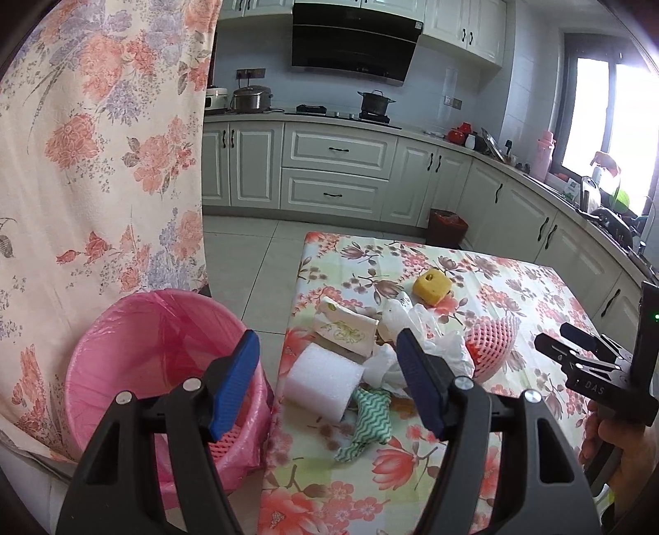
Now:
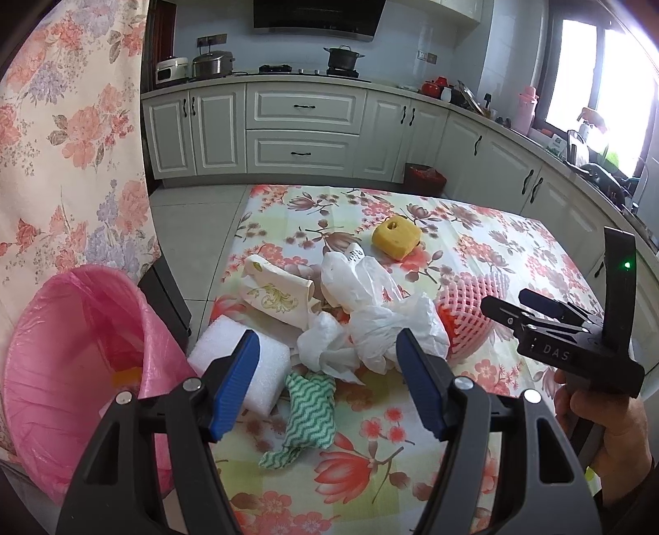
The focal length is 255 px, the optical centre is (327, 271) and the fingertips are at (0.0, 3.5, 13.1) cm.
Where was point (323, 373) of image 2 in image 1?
[382, 389]
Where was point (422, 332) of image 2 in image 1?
[456, 358]
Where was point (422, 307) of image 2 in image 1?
[457, 341]
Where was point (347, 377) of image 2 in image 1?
[399, 392]
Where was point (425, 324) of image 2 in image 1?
[459, 353]
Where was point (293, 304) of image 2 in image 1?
[360, 337]
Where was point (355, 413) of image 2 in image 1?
[403, 421]
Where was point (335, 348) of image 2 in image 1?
[392, 370]
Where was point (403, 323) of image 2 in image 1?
[442, 353]
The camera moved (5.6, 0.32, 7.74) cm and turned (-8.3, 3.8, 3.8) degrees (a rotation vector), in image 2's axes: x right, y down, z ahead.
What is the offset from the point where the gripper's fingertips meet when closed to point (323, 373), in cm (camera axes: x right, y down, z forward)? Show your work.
Same point in image 1: (382, 389)
Lens distortion: too large to triangulate
Depth by eye ~ 21.2 cm
Right of the camera ~ -0.4 cm
Down from the camera ~ 9.1 cm
Offset = (right, down, depth) - fingertips = (-0.4, 9.1, 21.2) - (0.0, 3.5, 13.1) = (-0.4, 5.6, 8.1) cm
Would closing now pinch that exact spot? no
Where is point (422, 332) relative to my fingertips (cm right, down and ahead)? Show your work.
Same point in image 1: (456, 358)
Lens distortion: too large to triangulate
Depth by eye ~ 18.1 cm
Right of the camera ~ 7.2 cm
Down from the camera ~ 4.7 cm
Offset = (right, down, depth) - fingertips = (7.2, 4.7, 18.1) - (0.0, 3.5, 13.1) = (7.2, 1.2, 5.0) cm
Would closing now pinch that exact spot? no
